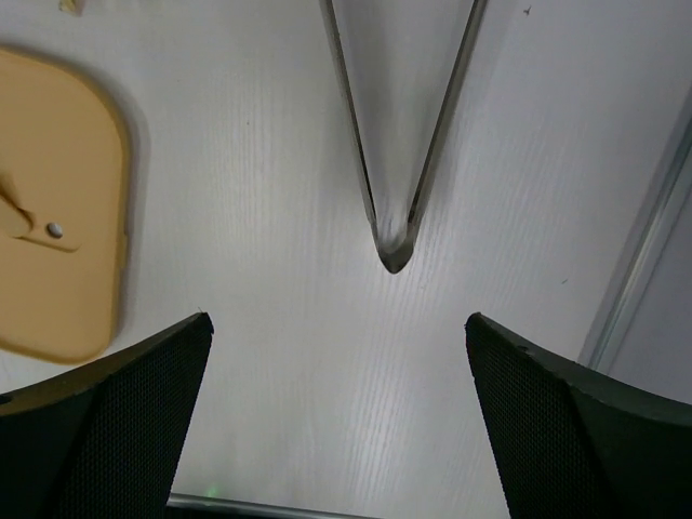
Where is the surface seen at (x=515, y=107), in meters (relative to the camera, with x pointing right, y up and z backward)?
(0.084, 0.077, -0.209)

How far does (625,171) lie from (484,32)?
103 mm

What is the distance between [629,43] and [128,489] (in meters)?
0.257

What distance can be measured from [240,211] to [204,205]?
20 millimetres

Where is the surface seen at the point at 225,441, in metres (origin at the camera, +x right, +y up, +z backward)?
(-0.091, -0.134, -0.317)

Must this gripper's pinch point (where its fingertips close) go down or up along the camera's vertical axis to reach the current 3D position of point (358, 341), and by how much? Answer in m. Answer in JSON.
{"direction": "down", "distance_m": 0.030}

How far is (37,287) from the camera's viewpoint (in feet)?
0.853

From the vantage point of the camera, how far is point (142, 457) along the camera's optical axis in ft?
0.325

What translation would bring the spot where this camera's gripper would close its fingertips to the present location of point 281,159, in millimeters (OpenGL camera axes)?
(-30, 75, -76)

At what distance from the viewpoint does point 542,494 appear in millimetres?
92

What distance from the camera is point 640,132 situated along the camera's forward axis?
21.1cm

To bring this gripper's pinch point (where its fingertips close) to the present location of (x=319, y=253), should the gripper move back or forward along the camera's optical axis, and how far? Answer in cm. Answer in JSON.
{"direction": "forward", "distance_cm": 9.9}

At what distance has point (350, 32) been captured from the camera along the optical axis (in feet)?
0.650

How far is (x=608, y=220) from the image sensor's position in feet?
0.757

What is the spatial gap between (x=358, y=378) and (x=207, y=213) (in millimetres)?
145

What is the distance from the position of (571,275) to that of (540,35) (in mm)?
131

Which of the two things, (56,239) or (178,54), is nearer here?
(178,54)

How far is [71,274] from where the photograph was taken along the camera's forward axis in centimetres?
25.5

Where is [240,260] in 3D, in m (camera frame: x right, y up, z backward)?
(-0.062, 0.002, -0.252)

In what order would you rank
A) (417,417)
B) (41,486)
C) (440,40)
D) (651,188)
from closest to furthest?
(41,486), (440,40), (651,188), (417,417)

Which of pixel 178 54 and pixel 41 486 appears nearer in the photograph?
pixel 41 486

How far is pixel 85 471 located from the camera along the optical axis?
0.255 feet

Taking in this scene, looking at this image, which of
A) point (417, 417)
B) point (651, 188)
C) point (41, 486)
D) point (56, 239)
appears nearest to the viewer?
point (41, 486)

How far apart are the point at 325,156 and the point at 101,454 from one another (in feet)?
0.571

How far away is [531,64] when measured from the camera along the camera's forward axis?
200mm

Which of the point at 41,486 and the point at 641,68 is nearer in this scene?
the point at 41,486

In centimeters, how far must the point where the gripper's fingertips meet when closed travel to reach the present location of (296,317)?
12.2
